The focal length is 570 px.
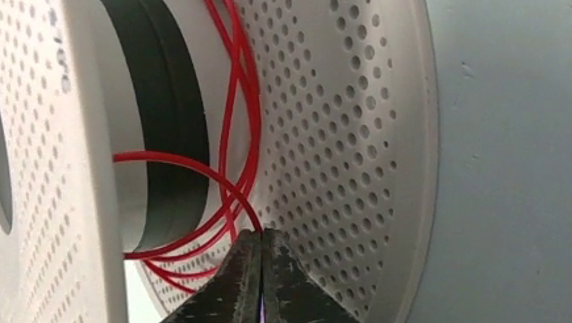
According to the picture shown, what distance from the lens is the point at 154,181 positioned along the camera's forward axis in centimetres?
14.9

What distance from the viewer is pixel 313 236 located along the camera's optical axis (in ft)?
0.470

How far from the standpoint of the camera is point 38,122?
0.284ft

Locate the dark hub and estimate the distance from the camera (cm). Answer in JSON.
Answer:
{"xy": [155, 110], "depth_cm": 14.6}

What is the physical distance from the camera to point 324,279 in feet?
0.465

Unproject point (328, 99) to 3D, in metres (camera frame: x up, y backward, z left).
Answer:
(0.014, -0.130, -0.009)

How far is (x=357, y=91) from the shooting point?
121 mm

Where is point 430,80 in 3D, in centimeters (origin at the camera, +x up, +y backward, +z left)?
(1.5, -10.5, -2.6)

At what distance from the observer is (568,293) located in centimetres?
9.0

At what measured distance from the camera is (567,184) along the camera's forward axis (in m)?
0.088

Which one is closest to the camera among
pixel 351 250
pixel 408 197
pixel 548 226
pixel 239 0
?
pixel 548 226

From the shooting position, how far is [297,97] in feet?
0.459

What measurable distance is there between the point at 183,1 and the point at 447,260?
103mm

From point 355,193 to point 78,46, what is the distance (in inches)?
2.94

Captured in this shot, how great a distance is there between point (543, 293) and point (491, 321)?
0.043 feet

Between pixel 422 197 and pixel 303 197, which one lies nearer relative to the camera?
pixel 422 197

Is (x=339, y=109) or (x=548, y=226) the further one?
(x=339, y=109)

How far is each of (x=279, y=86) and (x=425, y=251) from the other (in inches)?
2.30
